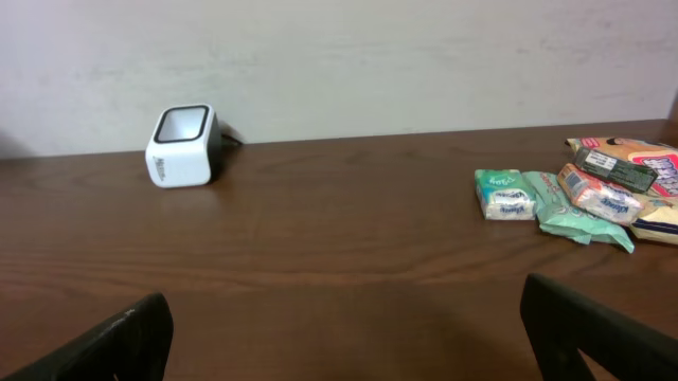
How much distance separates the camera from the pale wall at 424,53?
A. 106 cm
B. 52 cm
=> B.
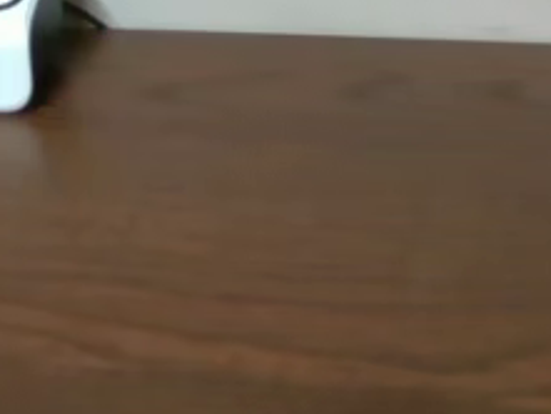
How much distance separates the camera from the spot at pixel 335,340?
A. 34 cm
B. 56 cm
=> A.
